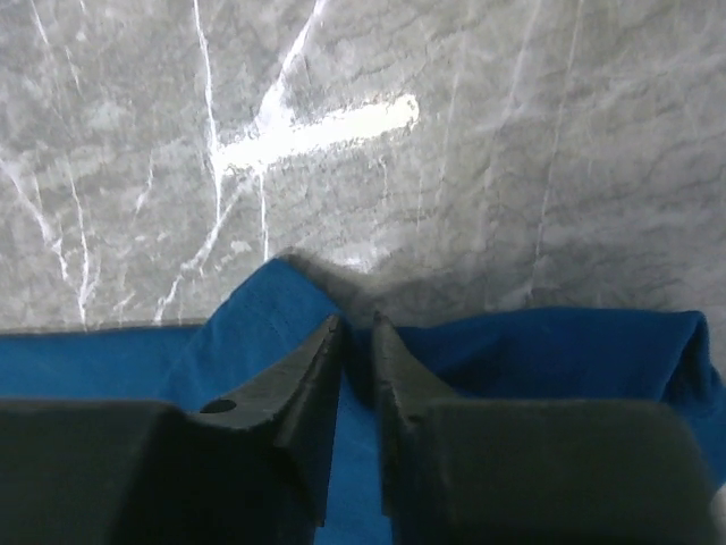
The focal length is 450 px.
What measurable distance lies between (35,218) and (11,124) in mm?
43

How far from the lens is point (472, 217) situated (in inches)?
5.68

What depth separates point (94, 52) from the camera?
170mm

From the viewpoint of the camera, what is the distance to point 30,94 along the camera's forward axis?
0.613 feet

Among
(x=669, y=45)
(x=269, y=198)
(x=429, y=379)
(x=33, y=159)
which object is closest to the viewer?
(x=429, y=379)

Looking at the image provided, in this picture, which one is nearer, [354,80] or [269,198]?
[354,80]

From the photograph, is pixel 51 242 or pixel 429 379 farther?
pixel 51 242

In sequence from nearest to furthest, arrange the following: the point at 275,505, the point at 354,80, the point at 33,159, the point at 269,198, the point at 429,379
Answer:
the point at 275,505, the point at 429,379, the point at 354,80, the point at 269,198, the point at 33,159

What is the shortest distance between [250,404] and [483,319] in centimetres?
8.4

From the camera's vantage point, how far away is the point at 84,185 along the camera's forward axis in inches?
7.65

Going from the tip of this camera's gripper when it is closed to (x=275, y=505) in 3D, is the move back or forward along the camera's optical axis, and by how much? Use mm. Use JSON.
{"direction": "back", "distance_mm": 85}

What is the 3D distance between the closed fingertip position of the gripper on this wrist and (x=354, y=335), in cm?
1.7

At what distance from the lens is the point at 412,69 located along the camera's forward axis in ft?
0.443

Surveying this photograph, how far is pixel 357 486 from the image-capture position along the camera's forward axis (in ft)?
0.581

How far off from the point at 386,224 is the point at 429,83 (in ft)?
0.154

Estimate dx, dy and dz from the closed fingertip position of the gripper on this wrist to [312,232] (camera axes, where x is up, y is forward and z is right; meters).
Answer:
(0.032, 0.016, -0.017)

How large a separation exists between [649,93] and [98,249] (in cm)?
22.2

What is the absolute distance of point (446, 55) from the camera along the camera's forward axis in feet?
0.429

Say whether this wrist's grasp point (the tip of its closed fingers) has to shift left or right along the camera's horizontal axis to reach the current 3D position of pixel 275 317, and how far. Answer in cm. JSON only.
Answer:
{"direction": "left", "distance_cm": 3.1}

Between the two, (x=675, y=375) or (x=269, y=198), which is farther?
(x=269, y=198)

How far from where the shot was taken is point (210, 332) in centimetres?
18.0

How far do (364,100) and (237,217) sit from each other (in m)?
0.068

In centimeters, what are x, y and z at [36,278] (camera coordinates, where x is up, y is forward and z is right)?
(-0.4, 22.6, -17.2)

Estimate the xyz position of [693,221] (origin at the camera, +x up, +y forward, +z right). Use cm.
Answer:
(1.4, 12.5, 9.1)

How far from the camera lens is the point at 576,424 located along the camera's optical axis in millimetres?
33

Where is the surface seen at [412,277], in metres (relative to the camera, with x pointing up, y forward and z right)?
(-0.003, 0.158, 0.014)

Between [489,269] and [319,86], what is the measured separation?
0.082 metres
